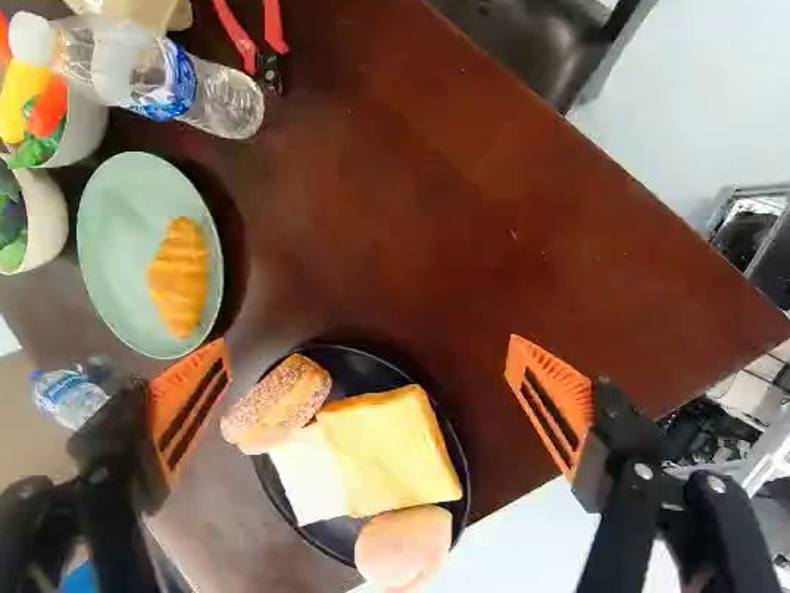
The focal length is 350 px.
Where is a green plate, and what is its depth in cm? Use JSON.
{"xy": [118, 314], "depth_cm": 47.7}
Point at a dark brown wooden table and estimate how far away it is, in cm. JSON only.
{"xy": [369, 175], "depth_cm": 32.3}
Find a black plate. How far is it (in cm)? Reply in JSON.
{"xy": [458, 511], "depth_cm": 32.5}
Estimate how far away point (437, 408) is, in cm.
31.7
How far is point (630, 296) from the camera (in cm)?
25.9
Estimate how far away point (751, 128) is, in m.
0.737
